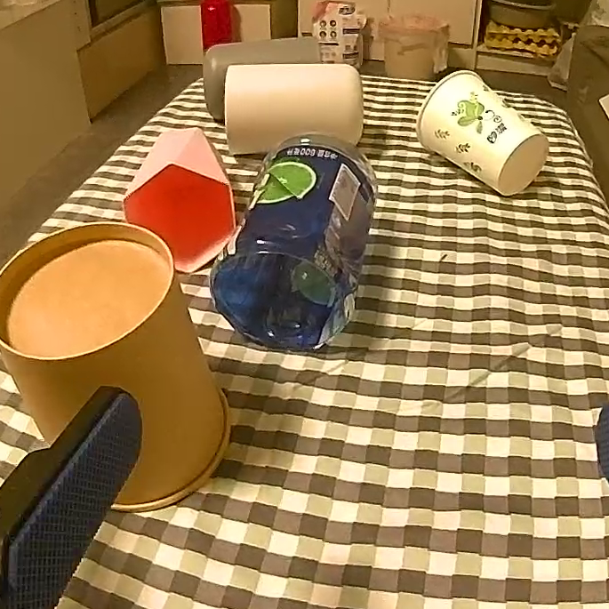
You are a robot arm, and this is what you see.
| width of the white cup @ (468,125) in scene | 5.6 cm |
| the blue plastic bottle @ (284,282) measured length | 11.6 cm |
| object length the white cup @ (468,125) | 9.8 cm |
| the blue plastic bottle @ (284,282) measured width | 5.8 cm |
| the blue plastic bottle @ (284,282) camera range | 23.7 cm |
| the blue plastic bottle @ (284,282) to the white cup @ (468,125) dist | 20.1 cm |
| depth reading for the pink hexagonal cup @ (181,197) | 28.7 cm |
